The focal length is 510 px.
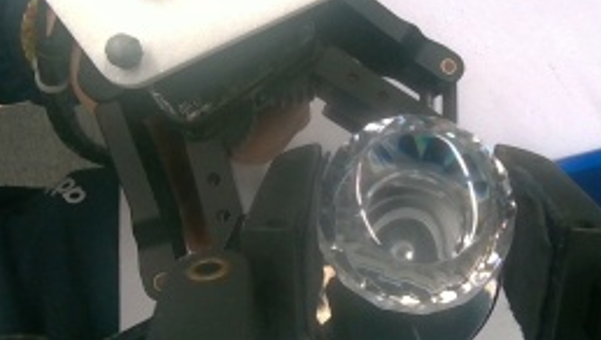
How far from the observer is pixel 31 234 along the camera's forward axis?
12.32 inches

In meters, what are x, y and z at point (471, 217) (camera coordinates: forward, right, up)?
(0.085, 0.030, -0.008)

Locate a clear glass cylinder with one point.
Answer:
[418,213]

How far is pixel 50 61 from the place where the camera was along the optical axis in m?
0.191

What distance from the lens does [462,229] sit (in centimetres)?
8.6

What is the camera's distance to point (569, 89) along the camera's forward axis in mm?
287

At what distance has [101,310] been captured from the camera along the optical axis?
277 mm

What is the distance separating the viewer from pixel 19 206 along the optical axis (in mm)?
344

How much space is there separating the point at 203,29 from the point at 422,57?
0.258ft

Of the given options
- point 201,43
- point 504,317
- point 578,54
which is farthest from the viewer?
point 578,54

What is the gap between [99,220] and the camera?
0.311 m

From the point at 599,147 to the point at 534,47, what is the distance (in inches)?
3.35

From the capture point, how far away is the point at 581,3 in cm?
33.2

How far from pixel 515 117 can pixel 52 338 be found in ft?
0.894

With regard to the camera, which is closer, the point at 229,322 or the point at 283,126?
the point at 229,322

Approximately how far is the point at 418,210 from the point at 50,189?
12.28 inches

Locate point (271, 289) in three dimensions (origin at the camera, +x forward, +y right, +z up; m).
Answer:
(0.077, -0.004, -0.018)

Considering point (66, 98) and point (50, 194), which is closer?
point (66, 98)
